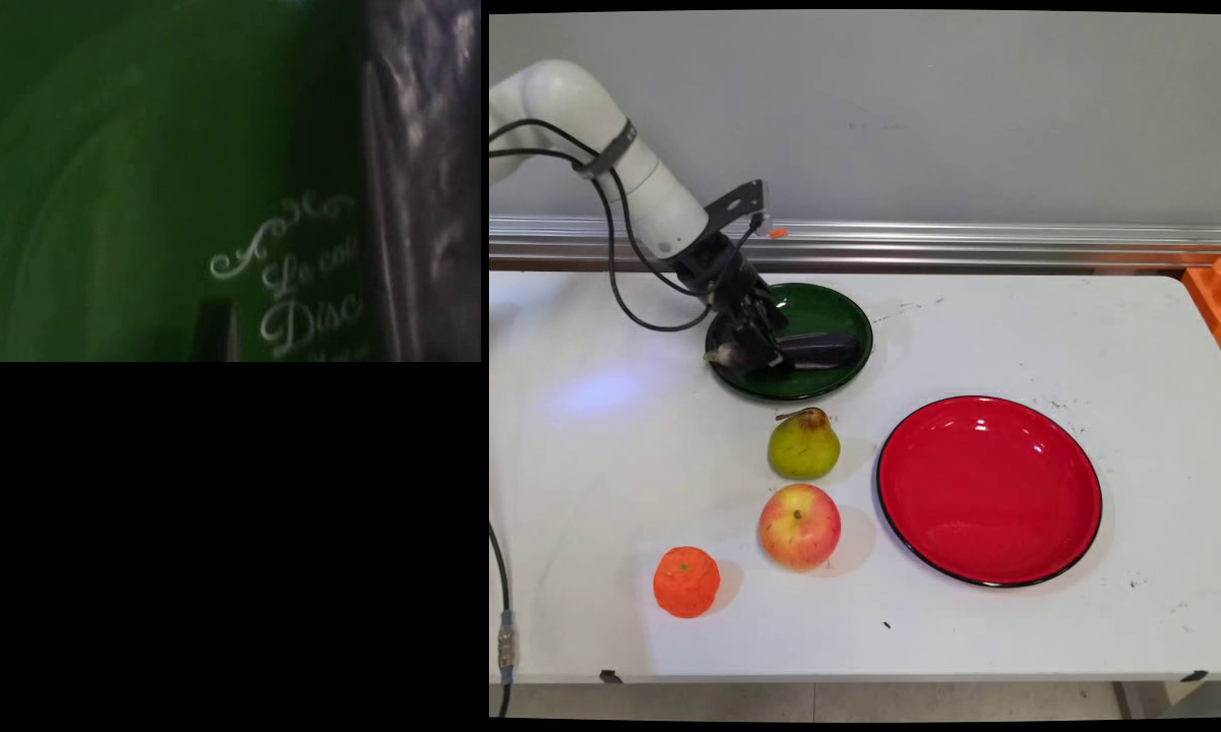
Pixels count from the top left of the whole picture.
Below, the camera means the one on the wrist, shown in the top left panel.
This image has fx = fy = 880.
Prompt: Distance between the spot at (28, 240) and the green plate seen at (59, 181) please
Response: 16 mm

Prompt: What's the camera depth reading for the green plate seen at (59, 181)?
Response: 215 mm

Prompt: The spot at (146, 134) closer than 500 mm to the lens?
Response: Yes

